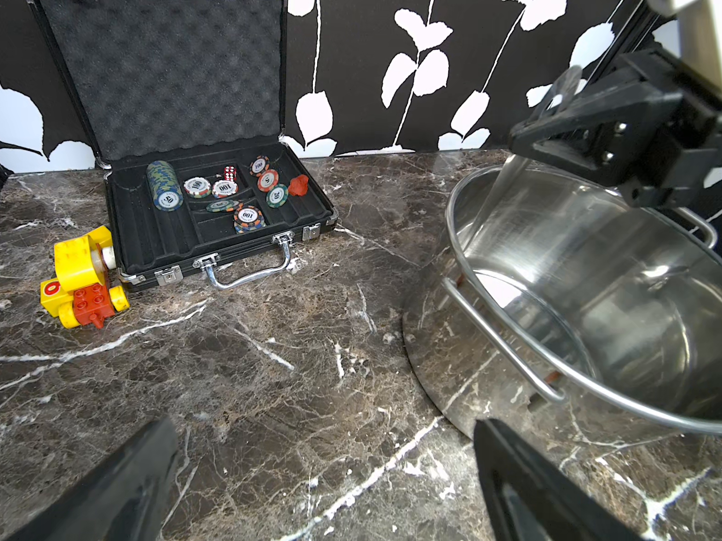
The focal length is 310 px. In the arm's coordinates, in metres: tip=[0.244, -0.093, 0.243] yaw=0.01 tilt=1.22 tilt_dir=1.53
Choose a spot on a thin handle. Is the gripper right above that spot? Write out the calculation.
Thin handle: at (556, 396)
Where the gripper would land: (289, 517)
Gap right in the image ≈ 0.173 m
Gap up in the image ≈ 0.049 m
Image right, in the arm's axes = (cos(yaw), sin(yaw)) = (cos(0.01), sin(0.01)) = (1.000, 0.010)
Image up, in the arm's axes = (-sin(yaw), cos(yaw)) = (-0.010, 1.000)
Move = gap right · image right + gap up · image up = 0.173 · (1.000, 0.010) + 0.049 · (-0.010, 1.000) = (0.173, 0.051) m
New position = tip + move = (0.244, -0.093) + (0.173, 0.051) = (0.417, -0.042) m
Length of the move = √(0.173² + 0.051²) = 0.180 m
Lined up (within 0.02 m)? 0.180 ≥ 0.02, so no
